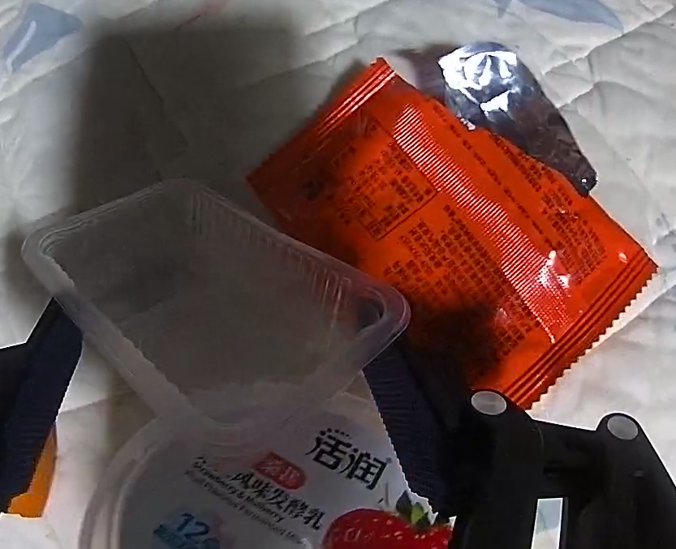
I'm trying to figure out if the surface at x=329, y=512 or the surface at x=26, y=188 is closer to the camera. Which? Format: JSON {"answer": "surface at x=329, y=512"}
For this image, determine the depth of the surface at x=636, y=198. Report lengths in centimetres. Format: JSON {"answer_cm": 15.4}
what is the distance from camera to the surface at x=86, y=204 minus the distance to the surface at x=282, y=270
Report lengths in centimetres. Format: JSON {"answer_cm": 2.4}
